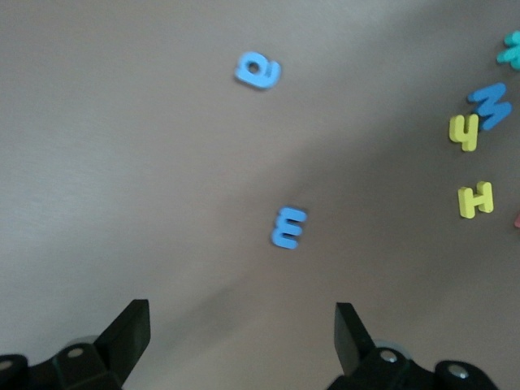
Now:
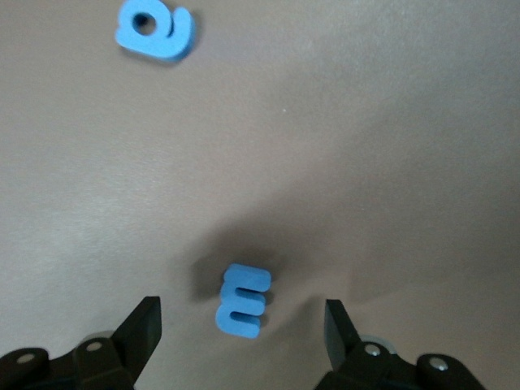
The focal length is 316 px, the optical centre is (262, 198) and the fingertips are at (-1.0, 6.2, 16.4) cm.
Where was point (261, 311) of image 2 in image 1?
[299, 233]
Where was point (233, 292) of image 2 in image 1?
[284, 221]
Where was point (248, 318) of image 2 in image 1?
[291, 237]
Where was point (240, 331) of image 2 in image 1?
[286, 244]
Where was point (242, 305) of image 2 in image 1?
[288, 229]
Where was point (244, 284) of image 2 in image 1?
[291, 217]
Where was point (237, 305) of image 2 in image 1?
[285, 229]
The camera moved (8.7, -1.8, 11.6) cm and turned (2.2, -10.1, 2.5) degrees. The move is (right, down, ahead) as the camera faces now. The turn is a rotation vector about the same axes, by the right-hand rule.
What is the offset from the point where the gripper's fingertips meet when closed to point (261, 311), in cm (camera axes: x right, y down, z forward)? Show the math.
In image 1: (299, 233)
Lens distortion: small
With the camera's turn undone = (299, 233) rotated by (-2.2, 10.1, -2.5) degrees = (359, 244)
Parallax in x = 359 - 261 = 98 px
Pixels from centre = 359 - 262 = 97 px
Depth = (focal length * move right - pixels from centre * move ahead) / parallax = (316 * 8.7 - 97 * 11.6) / 98 = (2749.2 - 1125.2) / 98 = 1624 / 98 = 16.6 cm
Right of the camera = (x - centre x) * depth / focal length = (261 - 262) * 16.6 / 316 = -0.1 cm
Down from the camera = (y - centre y) * depth / focal length = (311 - 198) * 16.6 / 316 = 5.9 cm
Offset = (right, down, depth) - fingertips = (-0.1, 5.9, 16.6) - (-1.0, 6.2, 16.4) = (0.9, -0.3, 0.2) cm
If I closed now, would that point be between the fingertips? yes
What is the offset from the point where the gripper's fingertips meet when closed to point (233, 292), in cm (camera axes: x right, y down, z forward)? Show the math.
In image 1: (284, 221)
Lens distortion: small
With the camera's turn undone = (284, 221) rotated by (-2.2, 10.1, -2.5) degrees = (343, 232)
Parallax in x = 343 - 233 = 110 px
Pixels from centre = 343 - 262 = 81 px
Depth = (focal length * move right - pixels from centre * move ahead) / parallax = (316 * 8.7 - 81 * 11.6) / 110 = (2749.2 - 939.6) / 110 = 1809.6 / 110 = 16.5 cm
Right of the camera = (x - centre x) * depth / focal length = (233 - 262) * 16.5 / 316 = -1.5 cm
Down from the camera = (y - centre y) * depth / focal length = (292 - 198) * 16.5 / 316 = 4.9 cm
Offset = (right, down, depth) - fingertips = (-1.5, 4.9, 16.5) - (-1.0, 6.2, 16.4) = (-0.5, -1.3, 0.1) cm
If I closed now, would that point be between the fingertips? maybe
